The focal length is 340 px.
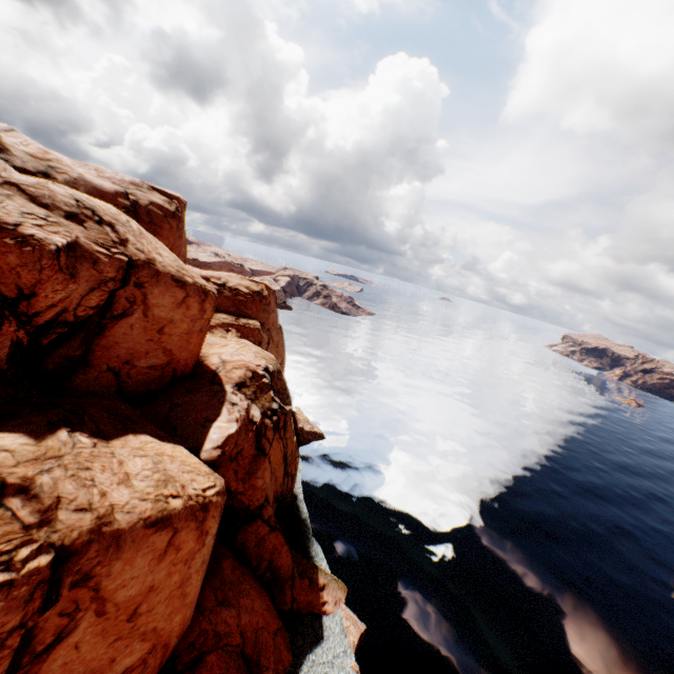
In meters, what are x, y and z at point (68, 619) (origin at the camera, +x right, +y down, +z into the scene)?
(-9.87, 10.42, 12.41)

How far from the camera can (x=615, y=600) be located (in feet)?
116

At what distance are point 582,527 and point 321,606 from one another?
3998 cm

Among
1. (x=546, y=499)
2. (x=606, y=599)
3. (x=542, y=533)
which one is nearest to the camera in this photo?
(x=606, y=599)

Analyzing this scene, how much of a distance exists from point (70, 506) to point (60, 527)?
752mm

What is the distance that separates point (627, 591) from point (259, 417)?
44.7 metres

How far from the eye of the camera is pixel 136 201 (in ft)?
90.5

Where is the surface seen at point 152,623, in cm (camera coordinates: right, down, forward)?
(-841, 1305, 1533)

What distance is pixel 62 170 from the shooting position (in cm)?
2325

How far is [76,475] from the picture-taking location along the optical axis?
45.0 feet

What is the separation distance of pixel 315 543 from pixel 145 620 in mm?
20074

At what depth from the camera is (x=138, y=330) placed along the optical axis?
74.8ft

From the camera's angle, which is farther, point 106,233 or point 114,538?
point 106,233

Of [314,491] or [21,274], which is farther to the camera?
[314,491]

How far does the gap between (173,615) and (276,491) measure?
48.5 feet

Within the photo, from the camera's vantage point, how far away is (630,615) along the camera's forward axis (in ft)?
111

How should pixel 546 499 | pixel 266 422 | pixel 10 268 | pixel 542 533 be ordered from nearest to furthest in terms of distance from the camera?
pixel 10 268, pixel 266 422, pixel 542 533, pixel 546 499

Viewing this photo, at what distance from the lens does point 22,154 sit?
69.9 ft

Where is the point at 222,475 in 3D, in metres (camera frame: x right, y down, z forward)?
(-7.61, 9.23, 22.45)

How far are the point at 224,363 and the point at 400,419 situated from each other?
42056 millimetres

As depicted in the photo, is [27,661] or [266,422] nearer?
[27,661]

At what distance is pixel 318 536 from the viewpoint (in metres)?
33.6

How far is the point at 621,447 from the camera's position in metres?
78.4
